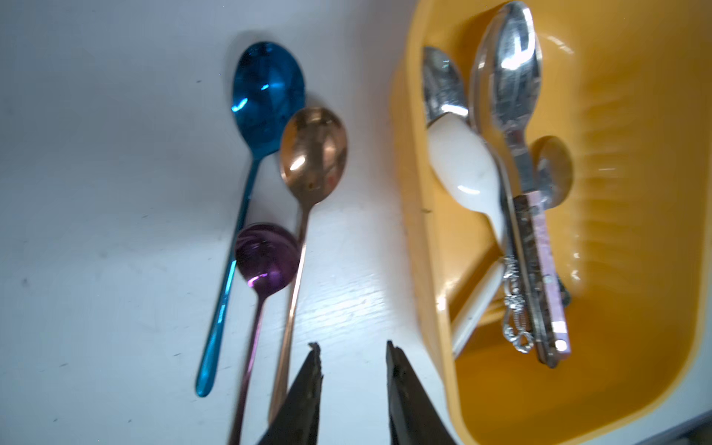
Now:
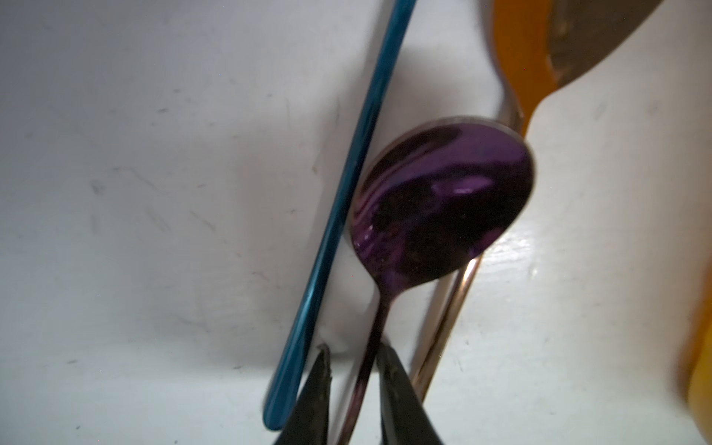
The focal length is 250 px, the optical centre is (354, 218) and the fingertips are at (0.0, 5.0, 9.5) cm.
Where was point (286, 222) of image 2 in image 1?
[206, 264]
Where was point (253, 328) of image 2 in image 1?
[187, 327]
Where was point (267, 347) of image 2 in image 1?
[196, 338]
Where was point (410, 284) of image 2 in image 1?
[273, 291]
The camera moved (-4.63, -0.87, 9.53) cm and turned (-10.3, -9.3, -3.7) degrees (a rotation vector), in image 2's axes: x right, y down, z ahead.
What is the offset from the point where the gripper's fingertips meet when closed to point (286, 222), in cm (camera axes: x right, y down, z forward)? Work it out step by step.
Match in image 1: (206, 264)
Lens distortion: small
Corrected for the turn = (206, 264) rotated by (10.3, 9.3, 3.7) degrees = (257, 209)
Shift in x = 257 - 286 = -29 px
Pixels from centre = 257 - 354 = -97 px
Depth = (focal length × move right - pixels from centre × move ahead) / shift = (250 × (-4.63) - (-97) × 9.53) / (-29) = (-1157.5 - (-924.41)) / (-29) = -233.09 / (-29) = 8.0 cm
Right of the camera = (x - centre x) × depth / focal length = (286 - 354) × 8.0 / 250 = -2.2 cm
Down from the camera = (y - centre y) × depth / focal length = (222 - 218) × 8.0 / 250 = 0.1 cm
Offset = (right, down, depth) - fingertips = (-2.2, 0.1, 8.0) - (0.0, 5.0, 9.5) = (-2.2, -4.9, -1.5) cm
Between the fingers? no
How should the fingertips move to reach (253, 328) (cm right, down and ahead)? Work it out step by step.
Match in image 1: (187, 327)
Lens distortion: small
Corrected for the turn = (187, 327) rotated by (10.3, 9.3, 3.7) degrees = (243, 262)
Shift in y = 262 - 328 = -66 px
Pixels from centre = 262 - 218 = 44 px
Depth = (focal length × move down - pixels from centre × move ahead) / shift = (250 × (-0.87) - 44 × 9.53) / (-66) = (-217.5 - 419.32) / (-66) = -636.82 / (-66) = 9.6 cm
Right of the camera ≈ -3.9 cm
Down from the camera ≈ 4.0 cm
Offset = (right, down, depth) - fingertips = (-3.9, 4.0, 9.6) - (0.0, 5.0, 9.5) = (-3.9, -1.0, 0.1) cm
Between the fingers? maybe
